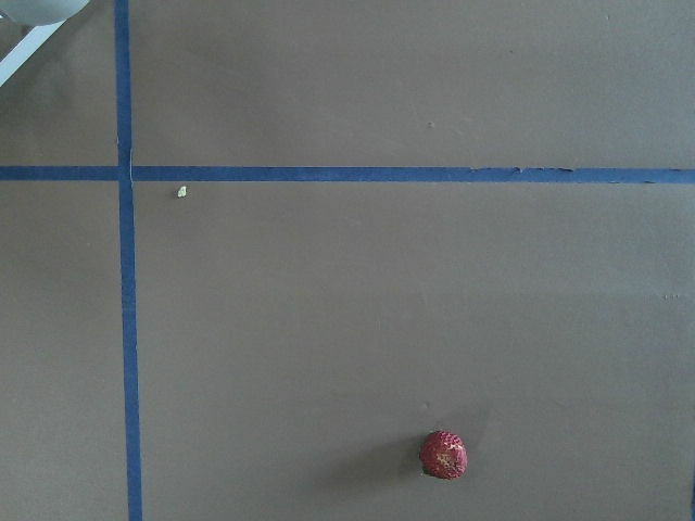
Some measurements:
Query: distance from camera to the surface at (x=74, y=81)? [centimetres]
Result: 33.5
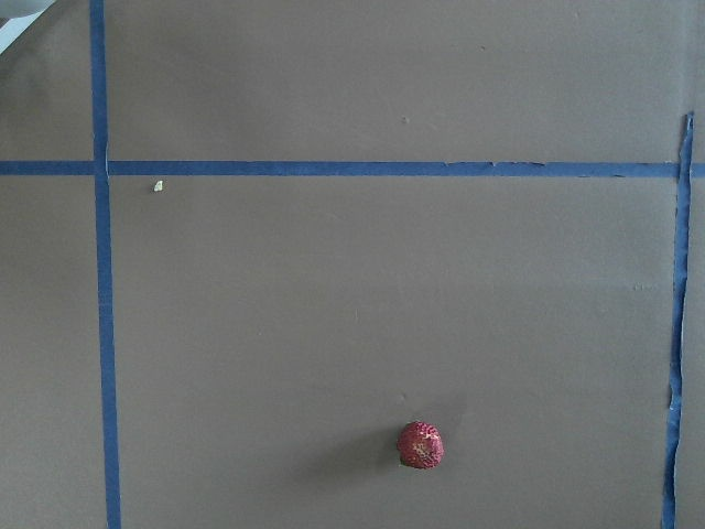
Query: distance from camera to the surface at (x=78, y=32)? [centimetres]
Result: 33.7
